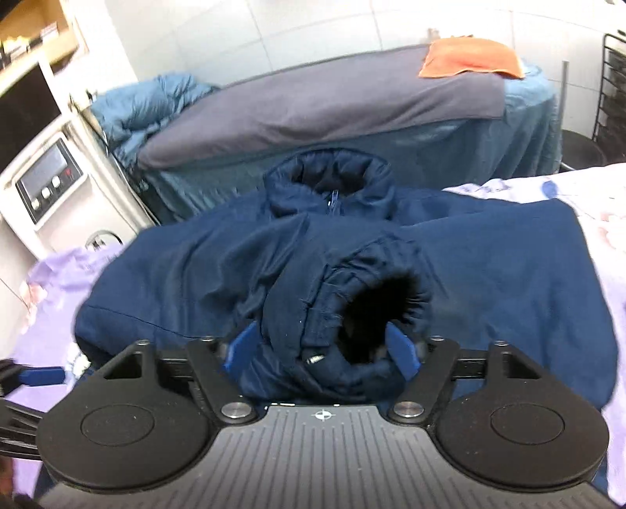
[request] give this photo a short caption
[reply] robot gripper handling a navy jacket
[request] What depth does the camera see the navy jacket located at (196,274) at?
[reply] 26.0 cm
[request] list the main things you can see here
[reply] navy jacket, gripper, floral sheet, grey and blue covers, orange cloth, white machine with a control panel, black rack
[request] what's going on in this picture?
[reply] a black and grey gripper with blue-tipped fingers is at the sleeve of a navy jacket laid out on a floral sheet, with a covered bed or table behind it.
